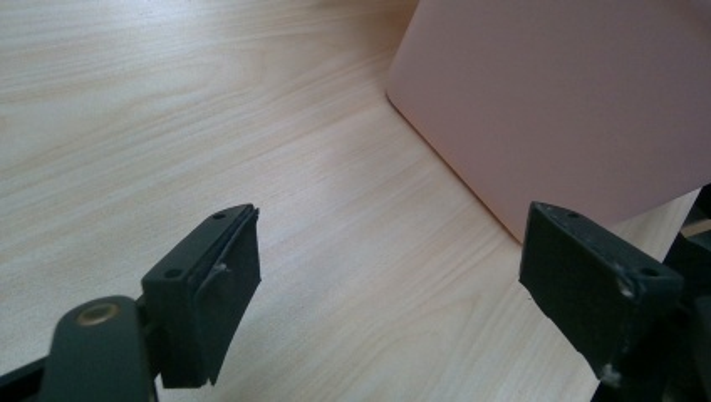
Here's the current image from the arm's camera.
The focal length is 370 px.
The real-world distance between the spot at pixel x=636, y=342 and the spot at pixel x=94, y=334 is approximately 0.093 metres.
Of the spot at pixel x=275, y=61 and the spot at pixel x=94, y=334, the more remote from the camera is the spot at pixel x=275, y=61.
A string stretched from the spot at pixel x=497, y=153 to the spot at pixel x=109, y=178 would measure 0.196 metres.
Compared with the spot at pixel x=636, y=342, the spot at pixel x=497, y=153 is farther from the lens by 0.138 metres.
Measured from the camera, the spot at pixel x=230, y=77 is 0.213 metres away.
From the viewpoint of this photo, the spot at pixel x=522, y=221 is 0.212 metres away.
